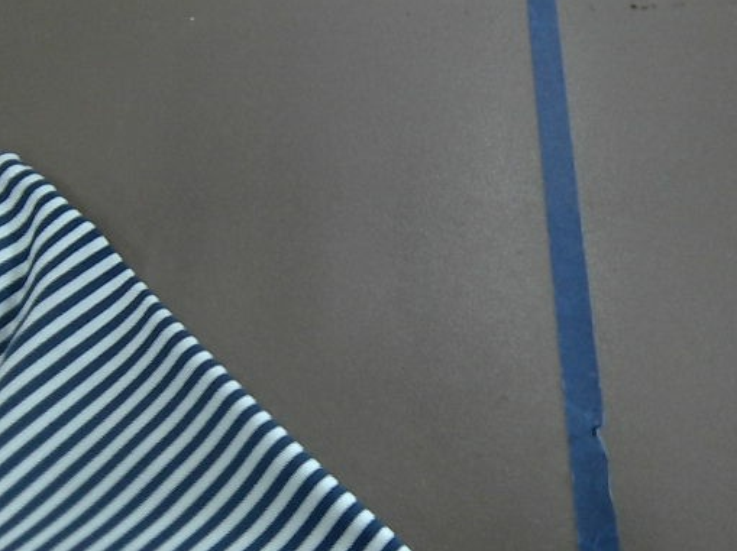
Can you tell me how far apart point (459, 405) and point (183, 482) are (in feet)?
0.249

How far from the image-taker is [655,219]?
0.201 meters

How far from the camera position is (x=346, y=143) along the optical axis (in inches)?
8.64

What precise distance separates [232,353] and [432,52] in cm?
12.5

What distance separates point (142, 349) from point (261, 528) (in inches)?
2.42

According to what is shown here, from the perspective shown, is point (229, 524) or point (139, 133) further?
point (139, 133)

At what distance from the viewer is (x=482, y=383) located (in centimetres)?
18.3

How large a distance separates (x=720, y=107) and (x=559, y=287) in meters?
0.086

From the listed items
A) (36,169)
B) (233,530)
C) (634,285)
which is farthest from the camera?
(36,169)

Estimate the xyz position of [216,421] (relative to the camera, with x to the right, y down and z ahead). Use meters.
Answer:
(-0.041, 0.039, 0.180)

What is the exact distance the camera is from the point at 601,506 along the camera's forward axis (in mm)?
168

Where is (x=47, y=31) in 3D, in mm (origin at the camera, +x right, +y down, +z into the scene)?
(-120, -91, 249)

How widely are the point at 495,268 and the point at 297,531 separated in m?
0.091

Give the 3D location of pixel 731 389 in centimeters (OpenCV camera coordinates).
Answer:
(9.7, 3.1, 17.9)

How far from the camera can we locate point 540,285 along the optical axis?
0.195m

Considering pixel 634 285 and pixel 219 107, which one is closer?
pixel 634 285

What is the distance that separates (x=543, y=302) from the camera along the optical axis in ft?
0.630

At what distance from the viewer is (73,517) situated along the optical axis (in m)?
0.172

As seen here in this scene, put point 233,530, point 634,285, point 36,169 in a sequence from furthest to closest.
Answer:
point 36,169
point 634,285
point 233,530

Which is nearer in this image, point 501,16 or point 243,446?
point 243,446

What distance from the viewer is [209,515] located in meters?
0.171

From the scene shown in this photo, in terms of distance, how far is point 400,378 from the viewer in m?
0.186

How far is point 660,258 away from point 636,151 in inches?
1.50
